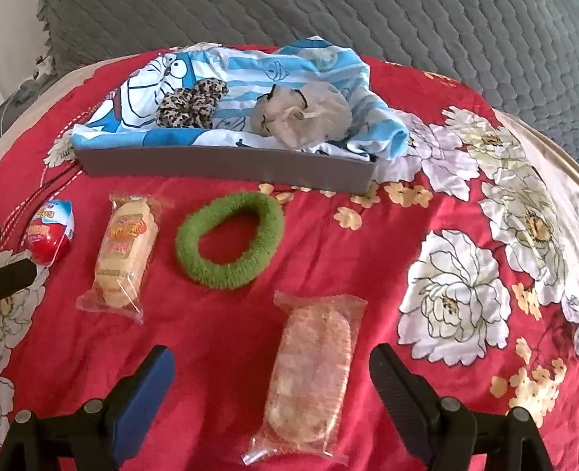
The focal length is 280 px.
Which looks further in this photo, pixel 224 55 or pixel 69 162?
pixel 224 55

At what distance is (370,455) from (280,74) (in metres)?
0.421

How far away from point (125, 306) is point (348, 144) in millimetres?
200

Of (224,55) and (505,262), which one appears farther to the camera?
(224,55)

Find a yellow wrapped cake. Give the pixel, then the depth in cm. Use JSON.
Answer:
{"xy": [126, 254], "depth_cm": 16.7}

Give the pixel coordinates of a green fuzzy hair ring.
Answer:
(232,241)

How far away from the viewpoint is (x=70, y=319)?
16.0cm

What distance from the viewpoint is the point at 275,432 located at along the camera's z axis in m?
0.111

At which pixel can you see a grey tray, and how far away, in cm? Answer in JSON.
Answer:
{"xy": [227, 168], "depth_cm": 23.0}

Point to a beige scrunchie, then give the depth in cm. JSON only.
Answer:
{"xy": [304, 112], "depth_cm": 20.5}

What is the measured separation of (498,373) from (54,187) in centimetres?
45.2

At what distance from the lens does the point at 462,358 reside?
0.478ft

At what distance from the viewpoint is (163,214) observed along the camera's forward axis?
8.40 inches

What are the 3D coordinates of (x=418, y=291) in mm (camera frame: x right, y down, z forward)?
(89, 36, 174)

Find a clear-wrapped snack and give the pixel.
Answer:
(313, 376)

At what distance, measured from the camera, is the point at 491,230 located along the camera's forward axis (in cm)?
20.8

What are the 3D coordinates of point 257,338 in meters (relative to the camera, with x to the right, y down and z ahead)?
(-0.019, 0.062, 0.160)

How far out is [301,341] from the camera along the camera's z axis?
0.138 metres

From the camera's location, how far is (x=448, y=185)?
0.234 metres

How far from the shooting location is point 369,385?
0.140 m

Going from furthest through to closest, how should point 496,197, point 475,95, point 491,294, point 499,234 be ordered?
point 475,95 → point 496,197 → point 499,234 → point 491,294
